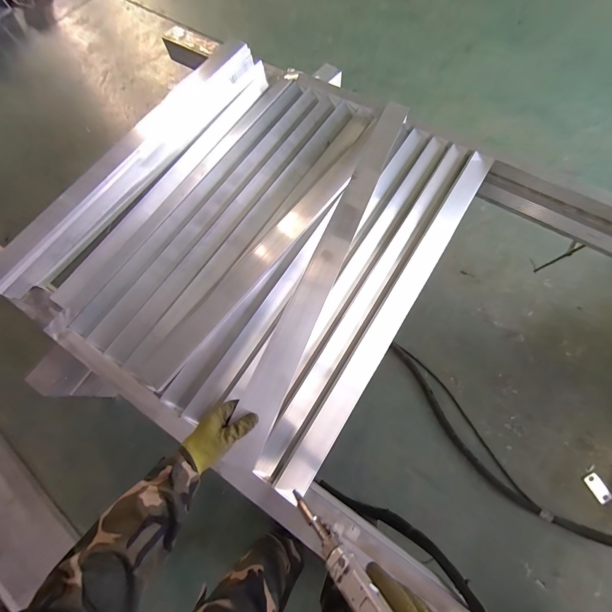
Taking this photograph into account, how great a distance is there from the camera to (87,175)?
0.868m

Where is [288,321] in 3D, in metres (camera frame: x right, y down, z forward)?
(-0.039, 0.033, 0.614)

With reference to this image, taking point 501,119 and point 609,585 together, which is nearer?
point 609,585

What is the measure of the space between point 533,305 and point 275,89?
4.714 ft

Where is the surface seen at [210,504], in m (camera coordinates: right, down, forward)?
(-0.350, 0.730, 1.016)

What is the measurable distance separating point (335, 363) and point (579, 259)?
48.53 inches

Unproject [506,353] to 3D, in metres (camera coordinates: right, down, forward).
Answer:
(0.843, 0.201, 1.166)

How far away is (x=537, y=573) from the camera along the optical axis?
0.961m

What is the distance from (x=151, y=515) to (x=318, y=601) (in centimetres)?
75.6

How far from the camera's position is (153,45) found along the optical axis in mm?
1985

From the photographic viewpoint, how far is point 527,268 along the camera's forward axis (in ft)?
4.143

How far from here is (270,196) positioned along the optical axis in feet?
3.151

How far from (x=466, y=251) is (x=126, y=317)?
1.464 meters

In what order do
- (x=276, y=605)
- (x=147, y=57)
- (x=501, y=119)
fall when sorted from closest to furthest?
(x=276, y=605) < (x=501, y=119) < (x=147, y=57)

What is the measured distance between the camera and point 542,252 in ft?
4.120

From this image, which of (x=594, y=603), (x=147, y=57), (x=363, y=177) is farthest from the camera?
(x=147, y=57)

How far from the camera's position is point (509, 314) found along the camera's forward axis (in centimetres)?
123.4

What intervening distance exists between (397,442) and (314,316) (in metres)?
0.755

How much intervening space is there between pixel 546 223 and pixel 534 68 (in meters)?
1.754

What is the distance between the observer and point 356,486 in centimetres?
104.8

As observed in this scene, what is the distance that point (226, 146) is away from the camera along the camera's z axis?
1.048 metres

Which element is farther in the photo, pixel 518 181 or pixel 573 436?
pixel 573 436

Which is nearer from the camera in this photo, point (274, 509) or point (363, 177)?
point (274, 509)
